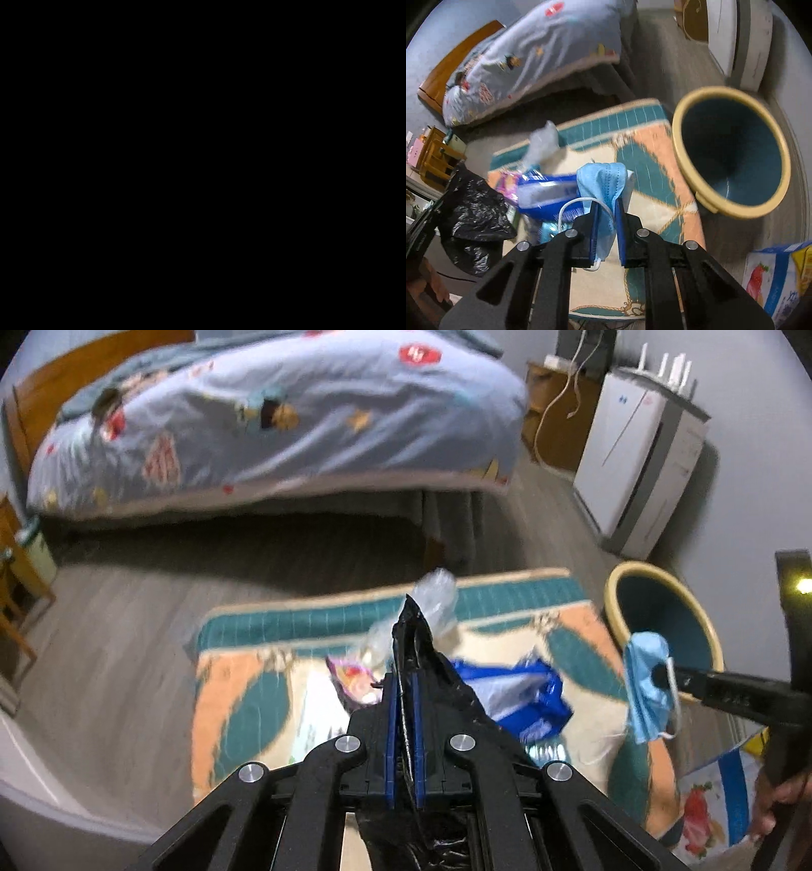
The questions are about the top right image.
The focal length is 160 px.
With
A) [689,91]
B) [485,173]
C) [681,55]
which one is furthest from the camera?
[485,173]

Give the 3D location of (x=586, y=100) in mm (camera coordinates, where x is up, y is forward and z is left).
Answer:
(338, 741, 105)

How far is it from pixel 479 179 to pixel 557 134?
181mm

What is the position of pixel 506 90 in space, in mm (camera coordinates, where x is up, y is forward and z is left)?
(365, 574, 485)

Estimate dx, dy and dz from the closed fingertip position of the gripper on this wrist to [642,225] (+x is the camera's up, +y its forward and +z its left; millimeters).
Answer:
(-50, 86, -52)

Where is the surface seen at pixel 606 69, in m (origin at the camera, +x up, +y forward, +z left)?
(0.325, 0.454, 0.000)

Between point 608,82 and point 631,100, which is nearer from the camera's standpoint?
point 608,82

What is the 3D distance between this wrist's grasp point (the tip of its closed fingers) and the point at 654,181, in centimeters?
13.0

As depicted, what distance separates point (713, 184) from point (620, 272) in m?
0.377

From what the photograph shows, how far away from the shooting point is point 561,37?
0.323 m

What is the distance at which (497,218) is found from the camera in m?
0.158

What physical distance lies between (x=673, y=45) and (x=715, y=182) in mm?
1039

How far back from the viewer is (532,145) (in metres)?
0.293

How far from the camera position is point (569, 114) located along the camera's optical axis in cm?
73.0

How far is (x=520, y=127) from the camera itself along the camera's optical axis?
2.742 feet

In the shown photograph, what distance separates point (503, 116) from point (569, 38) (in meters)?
0.995

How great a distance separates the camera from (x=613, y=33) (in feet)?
0.971

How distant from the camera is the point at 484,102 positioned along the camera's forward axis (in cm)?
67.2

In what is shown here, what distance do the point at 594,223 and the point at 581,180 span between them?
4.7 centimetres

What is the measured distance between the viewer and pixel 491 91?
0.600 metres

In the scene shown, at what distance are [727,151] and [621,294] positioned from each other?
428mm

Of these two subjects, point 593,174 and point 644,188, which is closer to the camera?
point 593,174

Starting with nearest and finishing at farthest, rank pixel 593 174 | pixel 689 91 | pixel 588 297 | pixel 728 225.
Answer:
pixel 593 174 < pixel 588 297 < pixel 728 225 < pixel 689 91

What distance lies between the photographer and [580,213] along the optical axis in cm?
22.6

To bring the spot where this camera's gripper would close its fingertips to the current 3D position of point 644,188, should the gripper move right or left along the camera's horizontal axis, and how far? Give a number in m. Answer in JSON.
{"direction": "right", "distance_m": 0.058}

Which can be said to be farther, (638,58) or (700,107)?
(638,58)

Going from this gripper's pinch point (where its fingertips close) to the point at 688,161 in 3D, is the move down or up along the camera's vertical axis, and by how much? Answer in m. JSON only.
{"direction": "up", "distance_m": 0.044}
